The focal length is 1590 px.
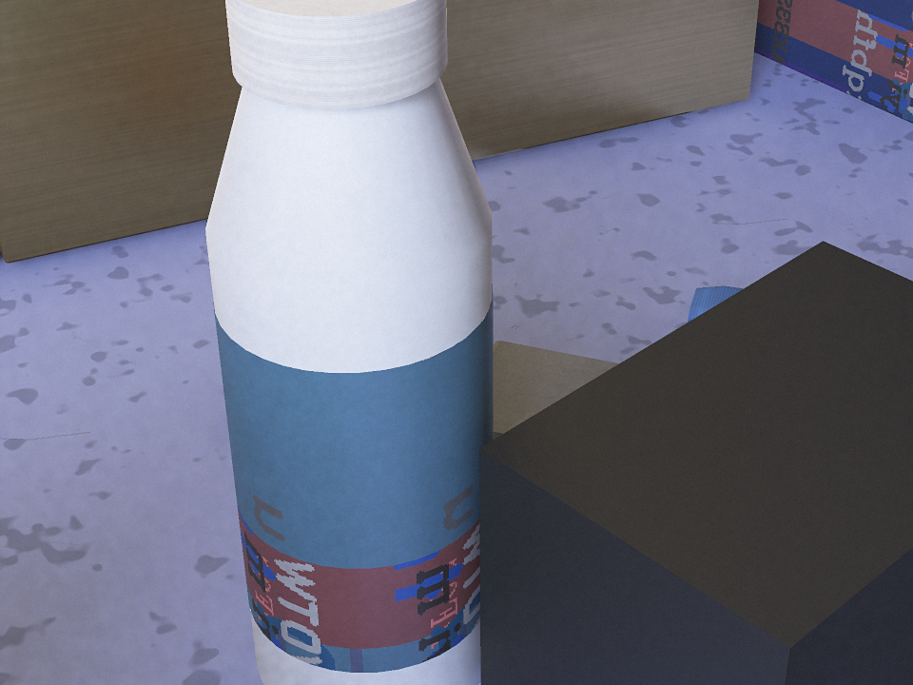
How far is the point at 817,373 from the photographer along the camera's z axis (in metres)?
0.251

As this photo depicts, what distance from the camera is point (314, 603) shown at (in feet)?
0.831

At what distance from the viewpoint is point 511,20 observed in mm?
413

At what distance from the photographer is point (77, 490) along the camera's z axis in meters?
0.323

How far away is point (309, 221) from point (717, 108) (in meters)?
0.267

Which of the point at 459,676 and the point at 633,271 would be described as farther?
the point at 633,271

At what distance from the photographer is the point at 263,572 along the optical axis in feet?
0.844

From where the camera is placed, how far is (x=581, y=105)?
436 mm

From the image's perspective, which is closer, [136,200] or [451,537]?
[451,537]

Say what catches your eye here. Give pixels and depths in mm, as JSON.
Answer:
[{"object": "bottle", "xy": [354, 342], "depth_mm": 223}]

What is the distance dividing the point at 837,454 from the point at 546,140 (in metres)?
0.218

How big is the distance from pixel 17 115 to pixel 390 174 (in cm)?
18.4

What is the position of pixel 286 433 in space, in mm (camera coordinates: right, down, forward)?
(-25, 13, 235)

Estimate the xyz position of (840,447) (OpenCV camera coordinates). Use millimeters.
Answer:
(57, 16, 236)

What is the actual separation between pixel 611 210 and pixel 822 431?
0.594 feet

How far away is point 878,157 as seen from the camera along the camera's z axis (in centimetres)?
43.5

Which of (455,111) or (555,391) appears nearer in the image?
(555,391)

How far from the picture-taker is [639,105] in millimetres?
444
